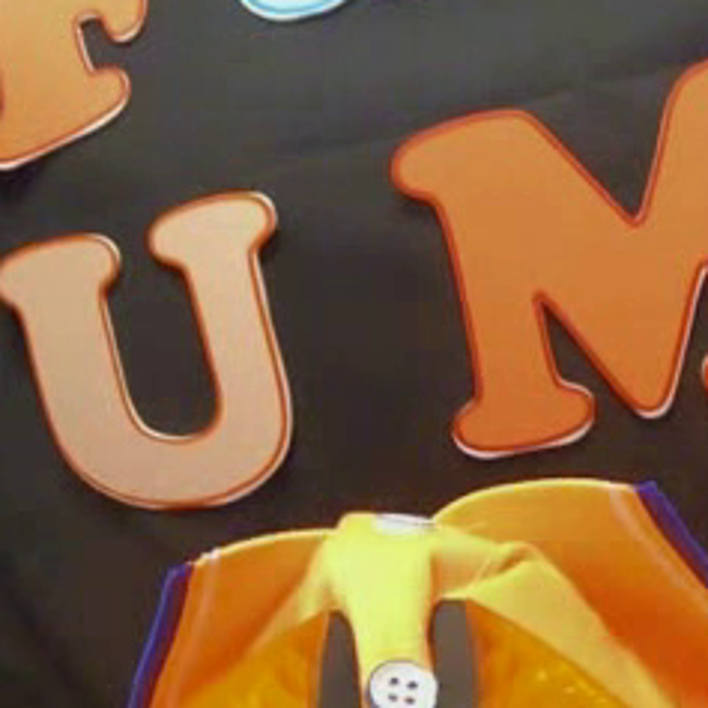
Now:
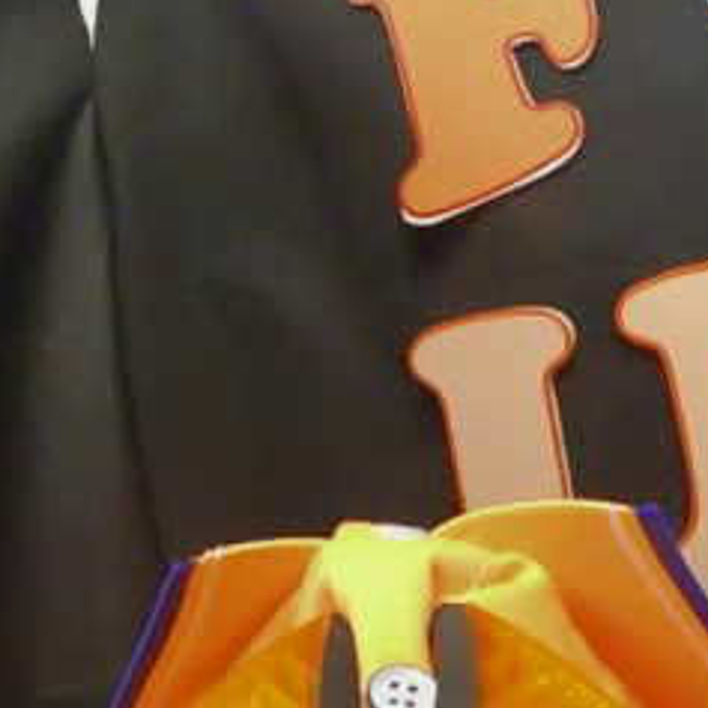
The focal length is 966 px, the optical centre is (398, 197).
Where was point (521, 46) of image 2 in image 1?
[86, 21]
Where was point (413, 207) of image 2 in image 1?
out of view
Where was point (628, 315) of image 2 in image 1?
[158, 240]
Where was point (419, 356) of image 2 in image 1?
[2, 278]
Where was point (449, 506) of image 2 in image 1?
[20, 404]
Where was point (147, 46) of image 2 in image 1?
out of view
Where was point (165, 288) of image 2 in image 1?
out of view
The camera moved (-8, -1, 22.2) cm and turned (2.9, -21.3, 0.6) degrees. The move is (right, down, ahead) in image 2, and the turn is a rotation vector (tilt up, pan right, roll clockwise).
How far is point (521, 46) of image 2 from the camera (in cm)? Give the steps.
Same point in image 1: (86, 21)
Lens distortion: too large to triangulate
Depth ≈ 93.2 cm
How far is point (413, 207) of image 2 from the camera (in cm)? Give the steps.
Same point in image 1: out of view, so can't triangulate
Depth ≈ 97.2 cm
